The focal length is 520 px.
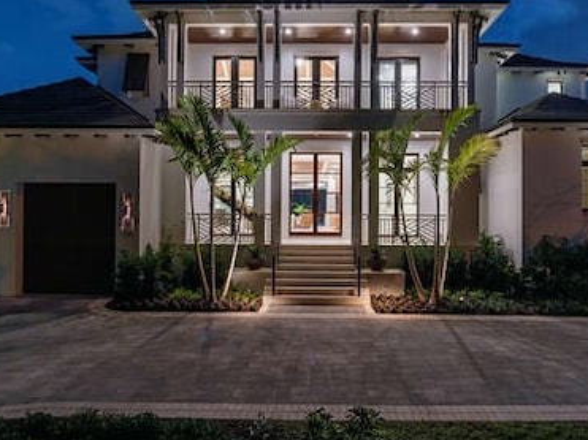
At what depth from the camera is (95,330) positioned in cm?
983

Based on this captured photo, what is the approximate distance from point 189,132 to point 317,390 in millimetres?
6971

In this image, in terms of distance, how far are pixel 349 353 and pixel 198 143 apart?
591 cm

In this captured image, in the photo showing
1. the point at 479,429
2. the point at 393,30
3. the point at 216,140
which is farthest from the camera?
the point at 393,30

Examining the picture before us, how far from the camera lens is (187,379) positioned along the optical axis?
685cm

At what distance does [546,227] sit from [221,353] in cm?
921

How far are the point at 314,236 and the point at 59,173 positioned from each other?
25.3 feet

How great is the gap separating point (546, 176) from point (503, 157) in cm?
165

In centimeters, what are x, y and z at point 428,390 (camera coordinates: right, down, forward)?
(164, 207, 634)

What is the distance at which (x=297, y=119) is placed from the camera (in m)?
14.6

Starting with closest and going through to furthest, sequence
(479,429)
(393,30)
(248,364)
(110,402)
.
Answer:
(479,429)
(110,402)
(248,364)
(393,30)

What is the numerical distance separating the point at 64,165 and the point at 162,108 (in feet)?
10.5

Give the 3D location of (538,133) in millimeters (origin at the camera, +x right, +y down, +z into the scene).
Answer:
(6193, -2204, 13005)

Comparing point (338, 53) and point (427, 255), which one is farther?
point (338, 53)

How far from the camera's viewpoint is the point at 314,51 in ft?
54.2

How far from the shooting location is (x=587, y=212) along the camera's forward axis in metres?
13.2

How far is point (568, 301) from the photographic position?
11.4 meters

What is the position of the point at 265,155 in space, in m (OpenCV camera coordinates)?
(-0.65, -1.49, 12.00)

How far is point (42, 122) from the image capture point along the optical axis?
1311 centimetres

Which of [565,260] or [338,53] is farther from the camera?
[338,53]

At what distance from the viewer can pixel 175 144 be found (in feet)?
37.7

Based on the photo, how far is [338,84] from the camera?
618 inches

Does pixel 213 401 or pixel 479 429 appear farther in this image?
pixel 213 401
